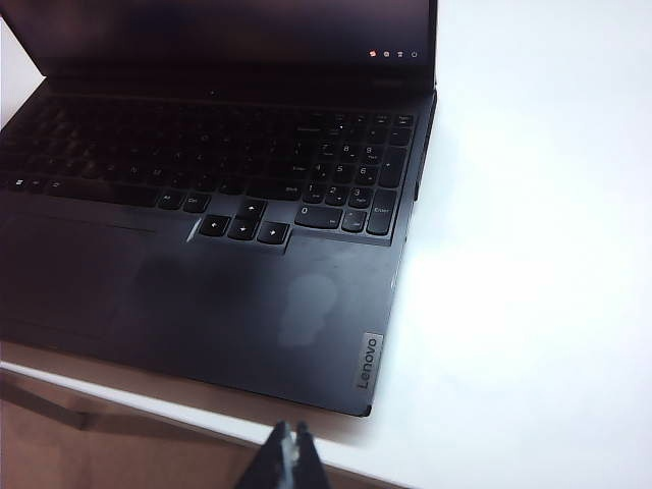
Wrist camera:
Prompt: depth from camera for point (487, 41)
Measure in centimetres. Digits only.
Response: 39.7

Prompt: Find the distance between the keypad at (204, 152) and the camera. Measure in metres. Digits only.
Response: 0.342

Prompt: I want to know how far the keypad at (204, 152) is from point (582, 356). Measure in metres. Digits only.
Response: 0.276

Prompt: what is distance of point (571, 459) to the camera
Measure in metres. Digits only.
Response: 0.215

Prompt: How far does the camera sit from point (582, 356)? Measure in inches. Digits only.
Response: 9.5

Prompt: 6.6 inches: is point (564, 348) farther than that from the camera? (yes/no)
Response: Yes.

